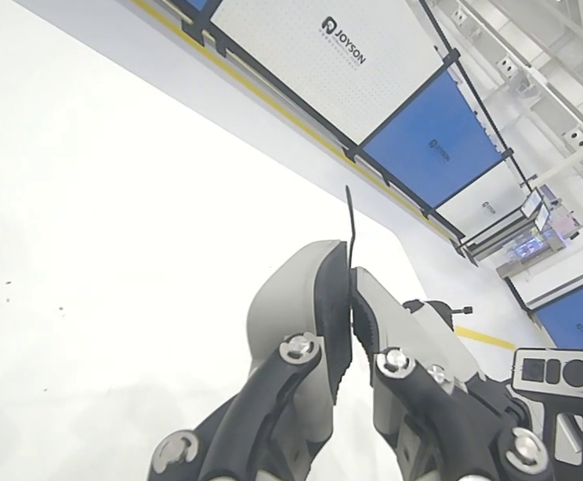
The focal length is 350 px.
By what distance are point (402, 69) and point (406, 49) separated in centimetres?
10.3

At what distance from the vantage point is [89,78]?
0.349m

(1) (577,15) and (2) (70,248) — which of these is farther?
(1) (577,15)

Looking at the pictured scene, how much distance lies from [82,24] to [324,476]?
63.95 inches

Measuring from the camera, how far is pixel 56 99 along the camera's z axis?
31.3cm

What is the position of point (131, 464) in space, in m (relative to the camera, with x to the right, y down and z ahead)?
(-0.089, 0.130, 0.214)

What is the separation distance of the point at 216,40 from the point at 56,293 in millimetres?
1904

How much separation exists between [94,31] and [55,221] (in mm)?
1448

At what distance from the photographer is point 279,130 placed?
195.0 centimetres

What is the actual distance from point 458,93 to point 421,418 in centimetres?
242.7

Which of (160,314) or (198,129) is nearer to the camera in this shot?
(160,314)

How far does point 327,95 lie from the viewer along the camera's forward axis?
6.702 ft

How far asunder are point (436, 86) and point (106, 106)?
2137 mm

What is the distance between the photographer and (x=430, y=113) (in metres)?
2.159

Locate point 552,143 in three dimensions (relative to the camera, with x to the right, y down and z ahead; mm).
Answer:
(2854, -1051, 3400)

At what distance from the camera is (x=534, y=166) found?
3.464 metres

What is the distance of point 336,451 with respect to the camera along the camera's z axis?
30.6cm

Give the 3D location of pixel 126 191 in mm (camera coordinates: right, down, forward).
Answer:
(-131, -40, 315)

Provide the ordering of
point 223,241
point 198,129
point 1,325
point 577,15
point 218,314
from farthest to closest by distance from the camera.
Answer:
point 577,15, point 198,129, point 223,241, point 218,314, point 1,325

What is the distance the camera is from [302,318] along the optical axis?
0.103m

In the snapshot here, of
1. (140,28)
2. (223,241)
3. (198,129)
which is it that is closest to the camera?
(223,241)

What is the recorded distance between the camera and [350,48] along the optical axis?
185.1cm

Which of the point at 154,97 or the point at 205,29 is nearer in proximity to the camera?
the point at 154,97
